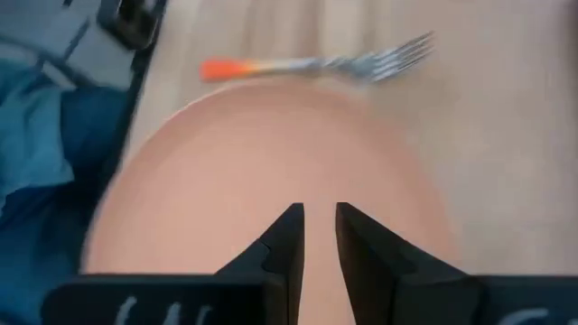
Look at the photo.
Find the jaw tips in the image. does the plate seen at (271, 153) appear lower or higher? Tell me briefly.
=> In the image, the plate seen at (271, 153) appears higher than the jaw tips.
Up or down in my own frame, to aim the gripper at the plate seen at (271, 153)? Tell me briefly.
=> The gripper should go down.
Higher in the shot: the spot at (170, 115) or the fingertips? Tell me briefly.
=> In the shot, the spot at (170, 115) appears higher than the fingertips.
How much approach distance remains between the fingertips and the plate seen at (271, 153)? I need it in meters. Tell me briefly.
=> Approx. 0.135 metres.
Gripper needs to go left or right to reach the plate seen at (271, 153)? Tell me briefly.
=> Left!
